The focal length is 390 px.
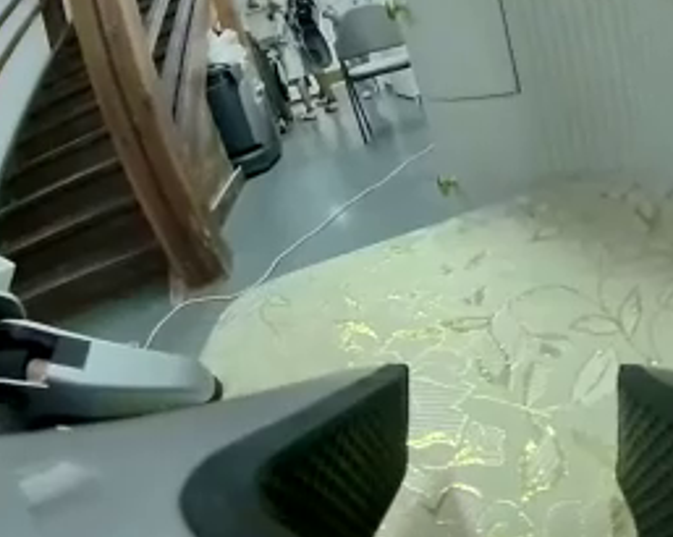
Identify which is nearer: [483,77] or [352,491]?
[352,491]

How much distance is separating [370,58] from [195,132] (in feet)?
3.782

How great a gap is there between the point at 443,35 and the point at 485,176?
0.157 meters

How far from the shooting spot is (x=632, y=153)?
0.964 ft

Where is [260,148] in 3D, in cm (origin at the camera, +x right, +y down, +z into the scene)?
(-53.0, -77.1, 270.5)

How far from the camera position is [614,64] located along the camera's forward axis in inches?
9.92

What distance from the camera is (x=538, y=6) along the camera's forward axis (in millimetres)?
251

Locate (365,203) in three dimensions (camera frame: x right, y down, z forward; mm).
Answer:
(110, -263, 1645)

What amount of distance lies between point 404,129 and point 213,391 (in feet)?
8.443

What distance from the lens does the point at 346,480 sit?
8.6 centimetres

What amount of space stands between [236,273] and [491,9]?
1.324 m

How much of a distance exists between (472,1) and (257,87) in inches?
113.24

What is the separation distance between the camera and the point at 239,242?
175.1 centimetres

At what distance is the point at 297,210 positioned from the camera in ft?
6.005

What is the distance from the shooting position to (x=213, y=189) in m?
2.059

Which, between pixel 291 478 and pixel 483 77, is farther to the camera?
pixel 483 77

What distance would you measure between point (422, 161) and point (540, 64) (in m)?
1.649

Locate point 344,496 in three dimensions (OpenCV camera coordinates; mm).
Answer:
(-1, 48, 86)

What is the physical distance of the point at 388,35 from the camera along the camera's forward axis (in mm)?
2121

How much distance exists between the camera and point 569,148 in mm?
311
